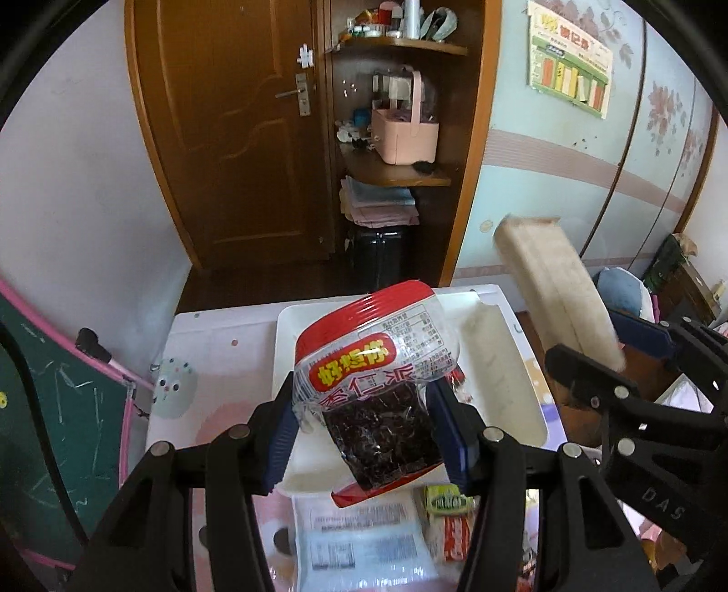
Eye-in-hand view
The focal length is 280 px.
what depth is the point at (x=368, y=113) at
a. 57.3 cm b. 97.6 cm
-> b.
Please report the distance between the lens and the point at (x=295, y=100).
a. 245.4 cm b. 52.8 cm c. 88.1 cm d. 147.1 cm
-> c.
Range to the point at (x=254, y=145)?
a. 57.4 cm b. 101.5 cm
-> b.
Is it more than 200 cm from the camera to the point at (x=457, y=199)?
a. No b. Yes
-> a.
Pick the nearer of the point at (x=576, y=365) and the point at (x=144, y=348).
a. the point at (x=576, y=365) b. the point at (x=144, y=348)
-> a.
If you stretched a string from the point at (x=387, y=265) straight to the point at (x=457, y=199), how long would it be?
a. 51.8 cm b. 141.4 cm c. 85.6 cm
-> a.
